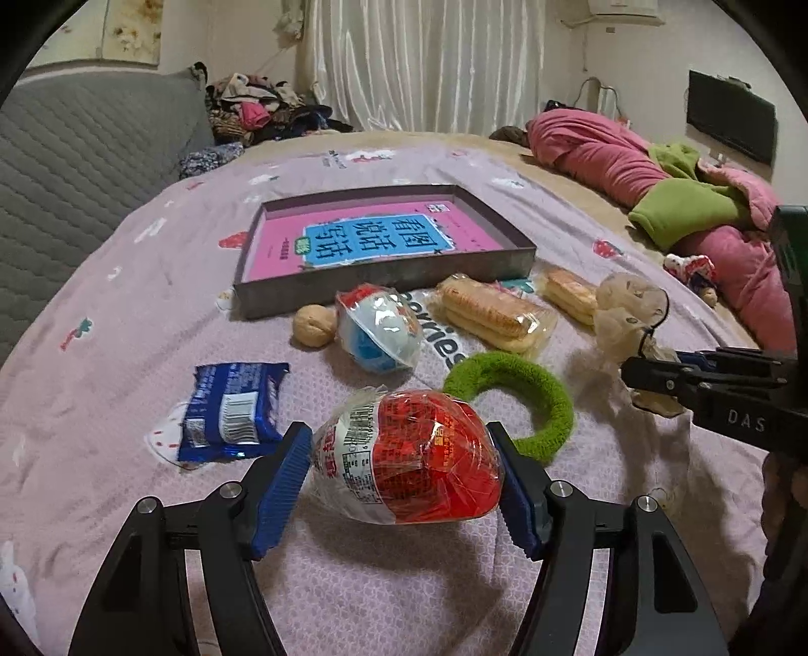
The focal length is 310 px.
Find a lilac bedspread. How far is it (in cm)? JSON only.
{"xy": [152, 313], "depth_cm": 24.6}
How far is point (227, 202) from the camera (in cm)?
47.4
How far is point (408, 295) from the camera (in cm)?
28.3
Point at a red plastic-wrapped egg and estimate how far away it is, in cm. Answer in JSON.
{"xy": [409, 457], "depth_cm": 9.0}
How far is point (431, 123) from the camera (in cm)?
217.0
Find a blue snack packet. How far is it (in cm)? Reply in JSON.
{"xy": [230, 412], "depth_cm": 15.4}
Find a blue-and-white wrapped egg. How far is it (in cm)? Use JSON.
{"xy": [379, 328], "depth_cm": 18.6}
